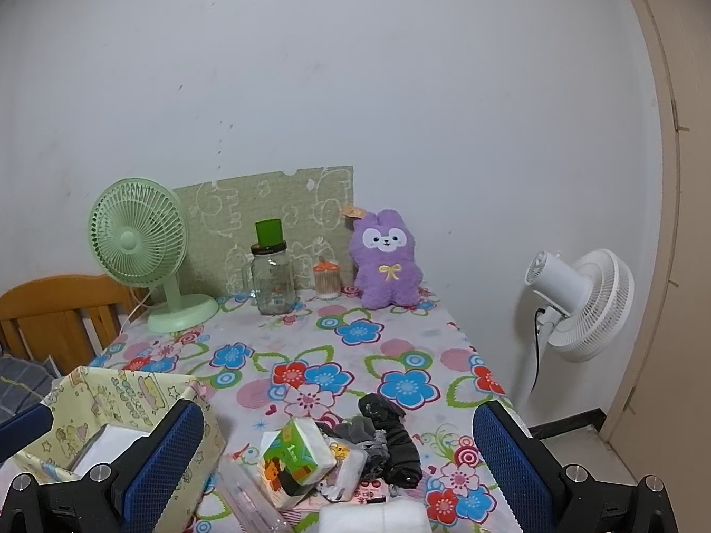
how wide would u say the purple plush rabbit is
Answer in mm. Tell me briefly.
It's about 118 mm across.
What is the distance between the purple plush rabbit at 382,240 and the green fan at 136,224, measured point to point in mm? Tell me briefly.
approx 476 mm
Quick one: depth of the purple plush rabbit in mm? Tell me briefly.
That's 645 mm.
